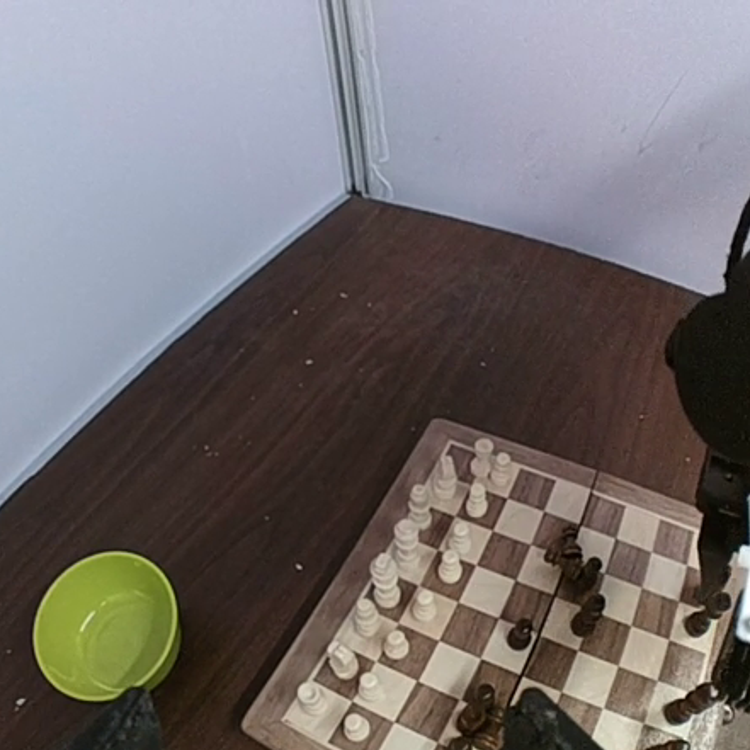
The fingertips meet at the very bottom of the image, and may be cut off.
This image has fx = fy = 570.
Between the board located at column 611, row 679 and the lime-green bowl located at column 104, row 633, my fingertips are closest to the board.
The dark pawn located at column 716, row 604 lies to the gripper's right.
The depth of the dark pawn located at column 716, row 604 is 28.7 cm.
